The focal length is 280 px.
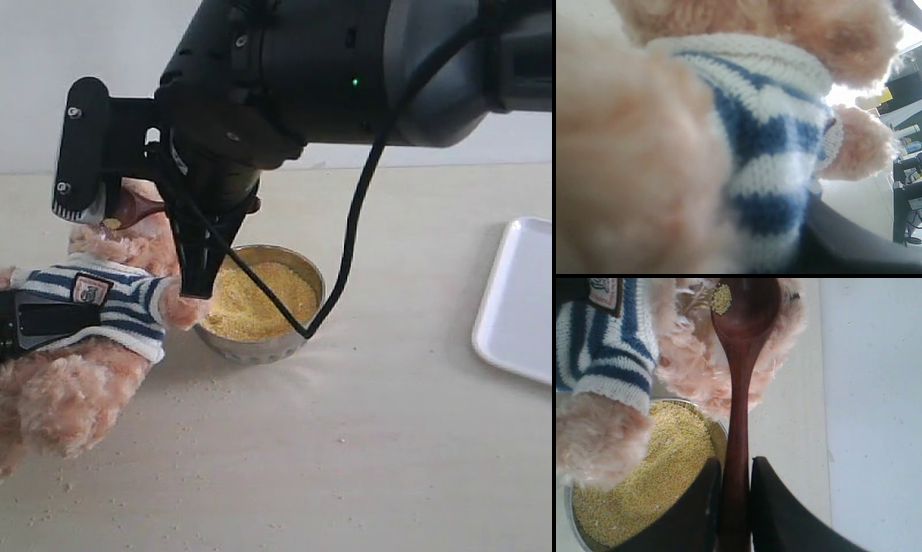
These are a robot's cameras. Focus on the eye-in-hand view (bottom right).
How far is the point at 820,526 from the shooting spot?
7.2cm

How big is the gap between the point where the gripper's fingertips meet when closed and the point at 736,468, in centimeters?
2.0

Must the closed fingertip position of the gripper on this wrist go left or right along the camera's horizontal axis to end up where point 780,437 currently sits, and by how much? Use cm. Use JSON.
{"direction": "right", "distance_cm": 6.2}

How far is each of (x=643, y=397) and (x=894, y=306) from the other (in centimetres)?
36.2

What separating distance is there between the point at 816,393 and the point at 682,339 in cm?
34.5

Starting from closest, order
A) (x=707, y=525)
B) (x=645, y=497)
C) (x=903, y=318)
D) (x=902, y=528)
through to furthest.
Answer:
(x=707, y=525), (x=645, y=497), (x=903, y=318), (x=902, y=528)

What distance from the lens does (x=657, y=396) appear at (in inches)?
8.92

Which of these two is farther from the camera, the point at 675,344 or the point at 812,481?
the point at 812,481

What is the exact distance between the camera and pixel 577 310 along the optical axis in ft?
0.51

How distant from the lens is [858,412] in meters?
0.44

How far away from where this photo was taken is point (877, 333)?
15.85 inches

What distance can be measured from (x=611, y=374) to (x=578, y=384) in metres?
0.02

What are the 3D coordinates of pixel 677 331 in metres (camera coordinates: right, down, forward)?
(-0.033, -0.039, 0.154)

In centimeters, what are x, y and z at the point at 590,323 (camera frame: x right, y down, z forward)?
(-8.0, -4.3, 15.5)

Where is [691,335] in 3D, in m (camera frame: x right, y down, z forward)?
(-0.026, -0.038, 0.159)

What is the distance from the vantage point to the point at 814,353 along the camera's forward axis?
458 millimetres

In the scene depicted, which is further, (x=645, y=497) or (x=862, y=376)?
(x=862, y=376)

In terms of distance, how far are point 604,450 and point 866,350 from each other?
0.39m

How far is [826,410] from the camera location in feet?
1.58

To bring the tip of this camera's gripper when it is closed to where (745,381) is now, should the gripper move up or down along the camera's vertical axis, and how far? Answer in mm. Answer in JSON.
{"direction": "up", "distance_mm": 41}

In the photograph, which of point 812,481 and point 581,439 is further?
point 812,481

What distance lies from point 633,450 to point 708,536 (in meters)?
0.09

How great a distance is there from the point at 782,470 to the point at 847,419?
0.14 meters

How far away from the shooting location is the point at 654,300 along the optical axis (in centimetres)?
14.7

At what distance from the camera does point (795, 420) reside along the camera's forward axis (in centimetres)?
43.3

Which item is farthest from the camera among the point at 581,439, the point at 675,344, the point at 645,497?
the point at 645,497

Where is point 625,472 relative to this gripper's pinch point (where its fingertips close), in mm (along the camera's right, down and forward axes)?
(-58, 4, 27)
